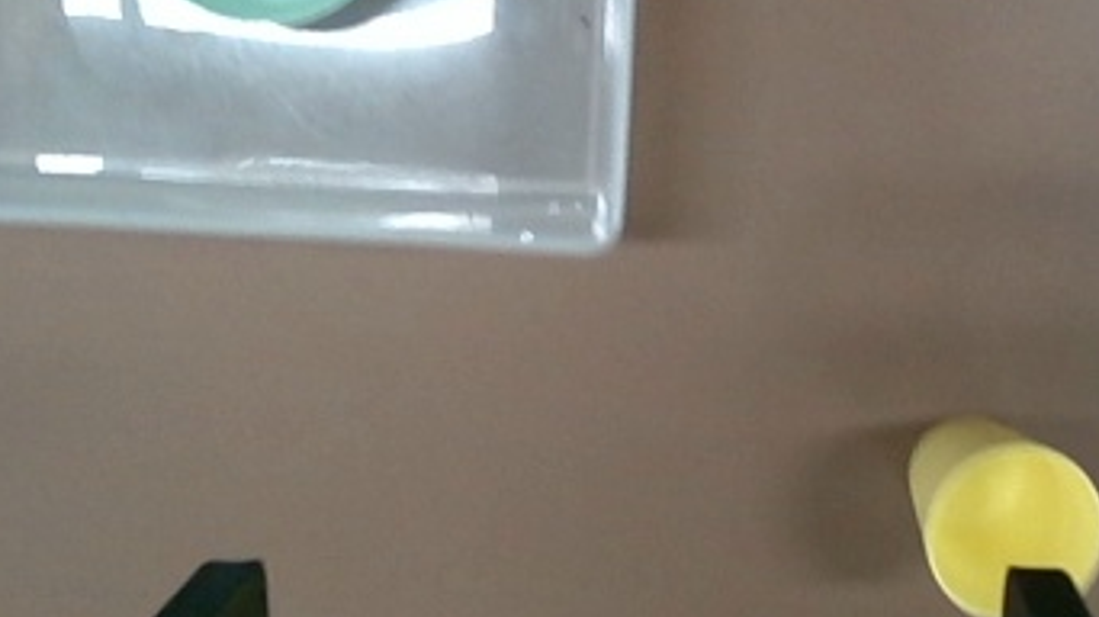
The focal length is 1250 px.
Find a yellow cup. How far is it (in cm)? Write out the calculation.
Location: (1007, 502)
Edges: (924, 538), (1090, 479)
Span in the image = √((1090 - 924)² + (538 - 479)²) = 176 px
Actual span ≈ 7.5 cm
Distance from the camera = focal length · actual span / span in the image = 1250 · 7.5 / 176 = 53.3 cm
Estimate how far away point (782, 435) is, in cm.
59.9
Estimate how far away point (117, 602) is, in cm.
58.9
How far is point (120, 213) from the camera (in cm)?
49.1
